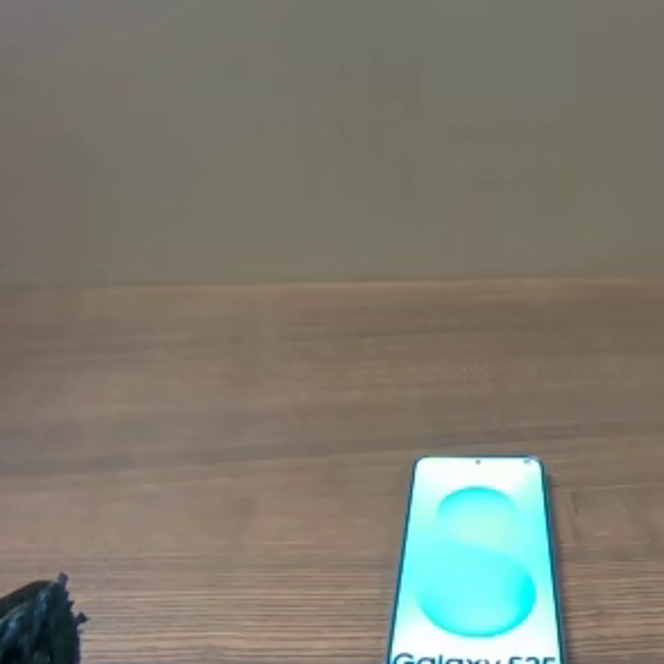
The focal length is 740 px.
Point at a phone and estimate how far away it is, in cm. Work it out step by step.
Pixel: (474, 633)
Edges: (397, 581), (556, 581)
Size in the image = 556 - 397 = 159 px
Physical size ≈ 6.9 cm
Distance from the camera = focal length * physical size / size in the image = 740 * 6.9 / 159 = 32.1 cm
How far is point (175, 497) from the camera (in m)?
0.383
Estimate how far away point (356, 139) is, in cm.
56.9
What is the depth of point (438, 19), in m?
0.526
